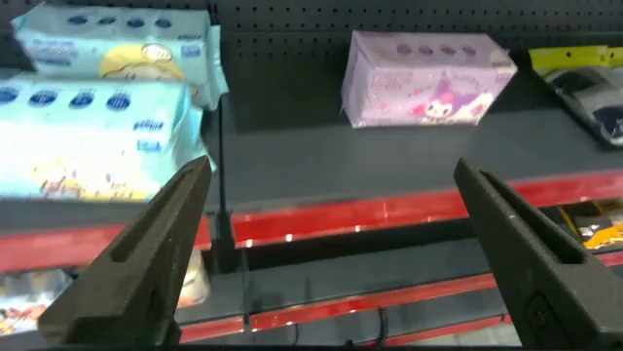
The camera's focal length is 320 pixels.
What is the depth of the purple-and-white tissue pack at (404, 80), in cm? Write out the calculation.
Actual size ≈ 21.5 cm
Edge pixels: (345, 79), (506, 82)
Apparent size = √((506 - 345)² + (82 - 79)²) = 161 px
Distance from the camera = focal length · actual size / apparent size = 320 · 21.5 / 161 = 42.7 cm
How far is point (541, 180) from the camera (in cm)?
42.7
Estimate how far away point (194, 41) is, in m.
0.380
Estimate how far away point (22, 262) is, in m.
0.343
